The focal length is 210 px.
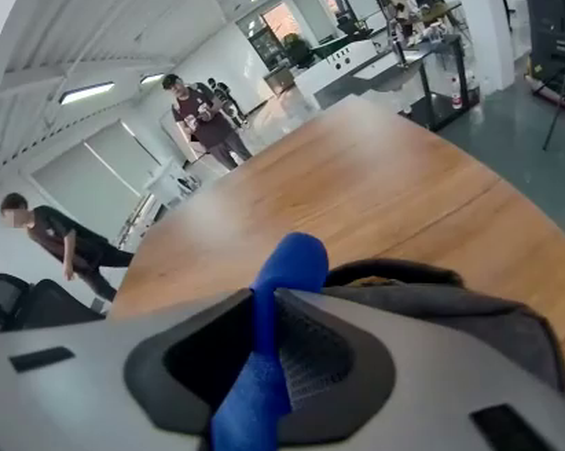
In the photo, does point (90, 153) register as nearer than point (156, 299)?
No

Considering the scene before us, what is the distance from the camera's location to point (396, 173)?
1.026 feet

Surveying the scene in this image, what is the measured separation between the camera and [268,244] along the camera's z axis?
383 millimetres

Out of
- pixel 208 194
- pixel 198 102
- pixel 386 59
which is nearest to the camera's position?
pixel 208 194

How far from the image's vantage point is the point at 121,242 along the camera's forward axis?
3405 mm

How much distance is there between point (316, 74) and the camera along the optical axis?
3.086 metres

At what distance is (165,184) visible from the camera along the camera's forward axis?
4047mm

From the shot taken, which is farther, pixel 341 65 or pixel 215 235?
pixel 341 65

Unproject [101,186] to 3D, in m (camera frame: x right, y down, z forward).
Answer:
(-3.921, -0.708, 3.487)

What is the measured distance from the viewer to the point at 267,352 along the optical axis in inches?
4.24

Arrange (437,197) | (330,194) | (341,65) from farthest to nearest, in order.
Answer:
(341,65) > (330,194) > (437,197)

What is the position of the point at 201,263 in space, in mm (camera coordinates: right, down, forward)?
(-186, 92, 464)

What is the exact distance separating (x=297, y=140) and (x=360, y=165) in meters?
0.262

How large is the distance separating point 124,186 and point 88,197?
1.078 m

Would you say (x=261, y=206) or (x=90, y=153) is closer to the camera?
(x=261, y=206)

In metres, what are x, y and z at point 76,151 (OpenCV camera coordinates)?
(-4.402, -1.394, 3.015)

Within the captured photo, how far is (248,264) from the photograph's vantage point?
380 millimetres

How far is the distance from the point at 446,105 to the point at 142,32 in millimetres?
4270

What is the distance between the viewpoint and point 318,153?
0.473 meters

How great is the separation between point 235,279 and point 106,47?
3.807 meters

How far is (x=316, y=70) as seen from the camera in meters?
3.044

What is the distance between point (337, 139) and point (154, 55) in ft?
17.612

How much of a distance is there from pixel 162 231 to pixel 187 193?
406.9cm
